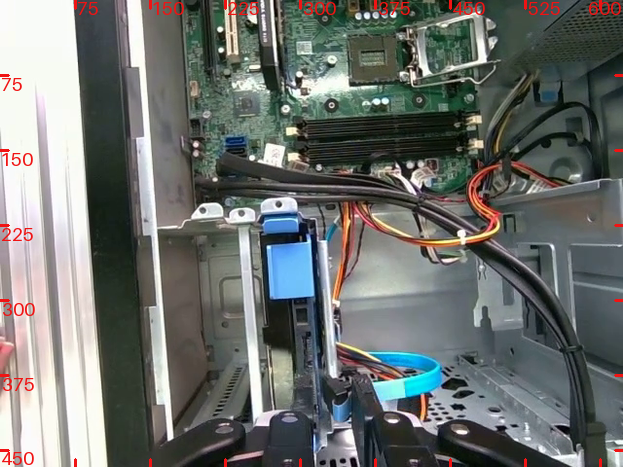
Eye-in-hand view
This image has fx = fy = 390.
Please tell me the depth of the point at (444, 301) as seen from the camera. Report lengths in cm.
34.8 centimeters.
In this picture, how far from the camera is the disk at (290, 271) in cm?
18.6 centimeters.
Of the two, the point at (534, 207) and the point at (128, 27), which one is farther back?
The point at (534, 207).
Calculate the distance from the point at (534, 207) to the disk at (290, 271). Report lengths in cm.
18.7 centimeters.
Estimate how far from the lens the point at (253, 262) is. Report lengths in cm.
19.3 centimeters.
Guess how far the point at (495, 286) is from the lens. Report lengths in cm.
28.8 centimeters.
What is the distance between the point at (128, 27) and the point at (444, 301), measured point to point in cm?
30.9 centimeters.
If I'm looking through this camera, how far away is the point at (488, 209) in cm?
28.5 centimeters.
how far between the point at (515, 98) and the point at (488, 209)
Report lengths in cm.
10.7 centimeters.
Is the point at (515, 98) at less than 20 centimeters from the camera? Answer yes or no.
No.
